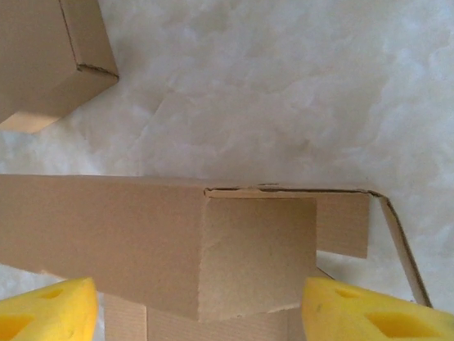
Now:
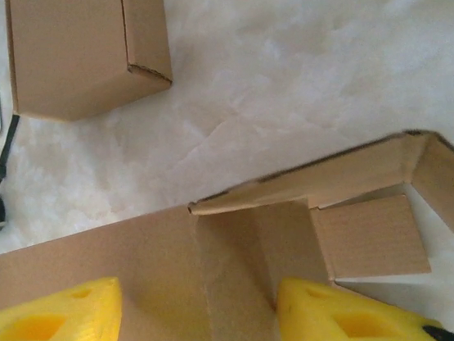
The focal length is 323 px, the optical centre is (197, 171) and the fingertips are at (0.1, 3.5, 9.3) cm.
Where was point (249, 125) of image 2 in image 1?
[183, 98]
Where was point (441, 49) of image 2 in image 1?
[306, 10]
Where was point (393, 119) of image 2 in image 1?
[286, 68]
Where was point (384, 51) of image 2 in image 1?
[269, 18]
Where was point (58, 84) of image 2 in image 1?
[23, 94]
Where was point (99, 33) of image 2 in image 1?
[49, 45]
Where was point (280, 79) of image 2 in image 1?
[200, 56]
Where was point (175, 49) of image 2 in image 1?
[116, 49]
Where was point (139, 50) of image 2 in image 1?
[84, 52]
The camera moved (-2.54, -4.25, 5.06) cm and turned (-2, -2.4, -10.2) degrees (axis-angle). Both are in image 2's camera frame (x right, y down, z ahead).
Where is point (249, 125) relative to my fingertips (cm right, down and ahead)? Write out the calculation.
Same point in image 1: (183, 98)
Lens distortion: small
Without the rotation = (183, 98) rotated by (2, 2.4, 10.2) degrees = (211, 86)
Parallax in y = 86 - 125 = -39 px
Pixels from centre = 86 - 171 = -85 px
Depth = (focal length * move down - pixels from centre * move ahead) / parallax = (323 * (-4.25) - (-85) * 5.06) / (-39) = (-1372.75 - (-430.1)) / (-39) = -942.65 / (-39) = 24.2 cm
Right of the camera = (x - centre x) * depth / focal length = (249 - 197) * 24.2 / 323 = 3.9 cm
Down from the camera = (y - centre y) * depth / focal length = (125 - 171) * 24.2 / 323 = -3.4 cm
Offset = (right, down, depth) - fingertips = (3.9, -3.4, 24.2) - (0.1, 3.5, 9.3) = (3.8, -6.9, 14.9) cm
Between the fingers? no
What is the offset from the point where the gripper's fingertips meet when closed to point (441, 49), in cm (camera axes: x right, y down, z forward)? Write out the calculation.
Same point in image 1: (306, 10)
Lens distortion: small
Without the rotation = (306, 10) rotated by (2, 2.4, 10.2) degrees = (352, 17)
Parallax in x = 352 - 441 = -89 px
Pixels from centre = 352 - 197 = 155 px
Depth = (focal length * move right - pixels from centre * move ahead) / parallax = (323 * (-2.54) - 155 * 5.06) / (-89) = (-820.42 - 784.3) / (-89) = -1604.72 / (-89) = 18.0 cm
Right of the camera: about 13.8 cm
Down from the camera: about -6.9 cm
Offset = (right, down, depth) - fingertips = (13.8, -6.9, 18.0) - (0.1, 3.5, 9.3) = (13.7, -10.4, 8.7) cm
Between the fingers? no
